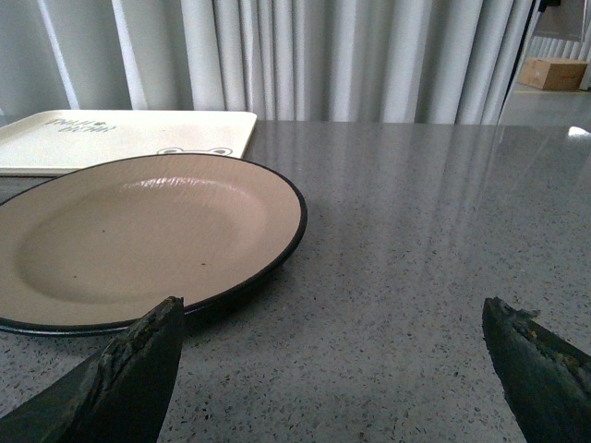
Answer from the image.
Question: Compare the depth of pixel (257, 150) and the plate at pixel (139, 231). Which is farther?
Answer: pixel (257, 150)

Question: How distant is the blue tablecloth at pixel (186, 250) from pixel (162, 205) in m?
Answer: not found

